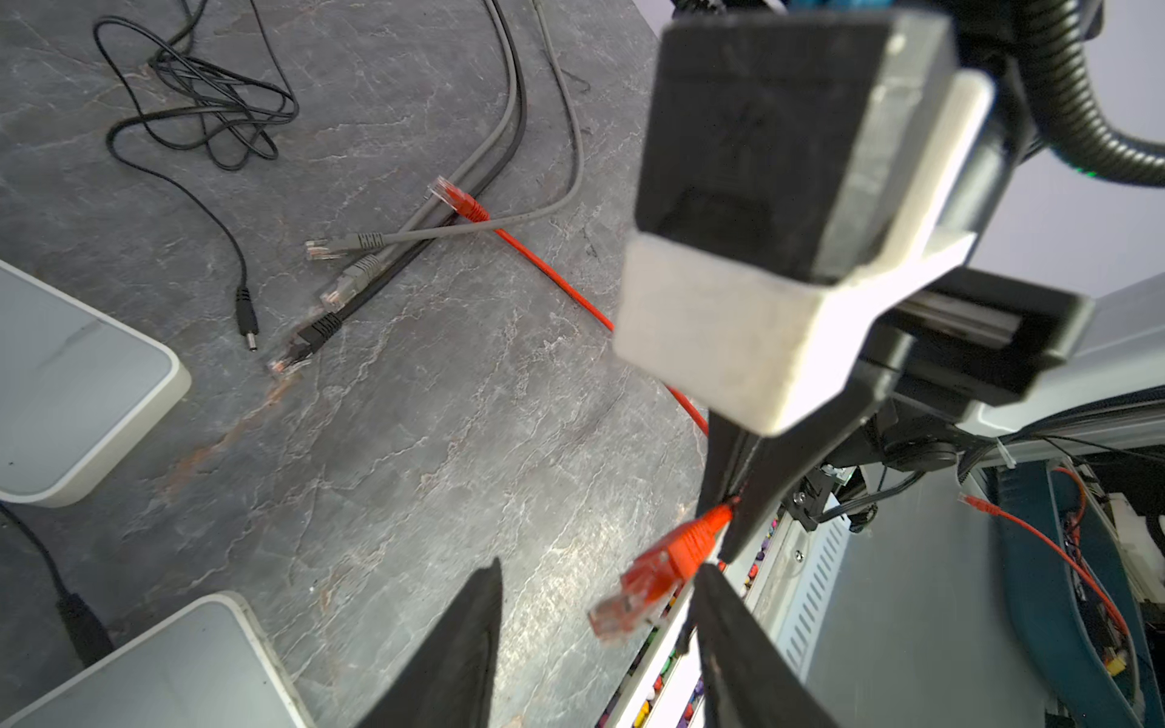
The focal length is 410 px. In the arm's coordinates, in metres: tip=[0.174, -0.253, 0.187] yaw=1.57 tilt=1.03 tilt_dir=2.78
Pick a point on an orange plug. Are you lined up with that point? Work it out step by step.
Orange plug: pixel (661, 569)
Going straight down, the gripper lands at: (429, 587)
Error right in the picture ≈ 0.021 m
Error up in the picture ≈ 0.005 m
Picture right, in the arm's axes = (cos(yaw), sin(yaw)) = (cos(1.57), sin(1.57)) = (0.001, 1.000)
Picture up, in the arm's axes = (-sin(yaw), cos(yaw)) = (-1.000, 0.001)
Move = error right × picture right + error up × picture up = 0.021 × (0.001, 1.000) + 0.005 × (-1.000, 0.001) = (-0.005, 0.021) m
New position = tip + move = (0.174, -0.253) + (-0.005, 0.021) = (0.169, -0.232) m
Length of the move = √((-0.005)² + 0.021²) = 0.022 m
Lined up (within 0.02 m)? 0.022 ≥ 0.02, so no
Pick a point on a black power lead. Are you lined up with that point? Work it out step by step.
Black power lead: pixel (204, 82)
Going straight down, the gripper lands at: (429, 587)
Error right in the picture ≈ -0.178 m
Error up in the picture ≈ 0.263 m
Picture right, in the arm's axes = (cos(yaw), sin(yaw)) = (cos(1.57), sin(1.57)) = (0.001, 1.000)
Picture up, in the arm's axes = (-sin(yaw), cos(yaw)) = (-1.000, 0.001)
Move = error right × picture right + error up × picture up = -0.178 × (0.001, 1.000) + 0.263 × (-1.000, 0.001) = (-0.263, -0.178) m
New position = tip + move = (0.174, -0.253) + (-0.263, -0.178) = (-0.089, -0.431) m
Length of the move = √((-0.263)² + (-0.178)²) = 0.318 m
Lined up (within 0.02 m)? 0.318 ≥ 0.02, so no
